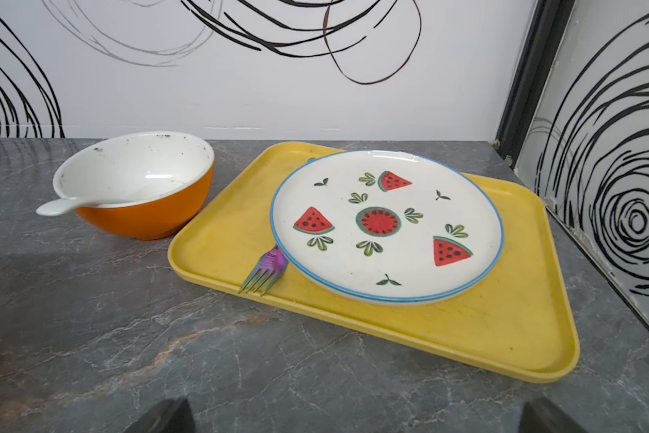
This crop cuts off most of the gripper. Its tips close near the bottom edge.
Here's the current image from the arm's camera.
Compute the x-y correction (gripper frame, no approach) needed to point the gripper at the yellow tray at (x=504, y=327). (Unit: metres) right 0.105 m; down 0.087 m
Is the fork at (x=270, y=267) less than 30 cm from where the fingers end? yes
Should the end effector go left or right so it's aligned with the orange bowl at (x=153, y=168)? left
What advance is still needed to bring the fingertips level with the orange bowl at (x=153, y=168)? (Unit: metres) 0.255 m
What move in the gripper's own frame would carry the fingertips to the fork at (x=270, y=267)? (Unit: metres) left 0.069 m; down 0.068 m; forward 0.168 m
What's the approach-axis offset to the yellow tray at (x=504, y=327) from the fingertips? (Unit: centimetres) 12.7 cm
